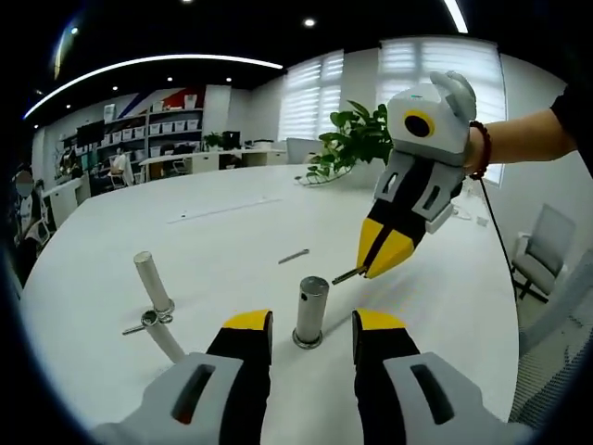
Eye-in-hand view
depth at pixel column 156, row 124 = 309.0 cm
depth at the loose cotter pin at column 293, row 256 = 26.7 cm
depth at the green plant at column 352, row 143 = 67.0 cm
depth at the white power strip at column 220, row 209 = 41.1 cm
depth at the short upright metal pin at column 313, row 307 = 12.4 cm
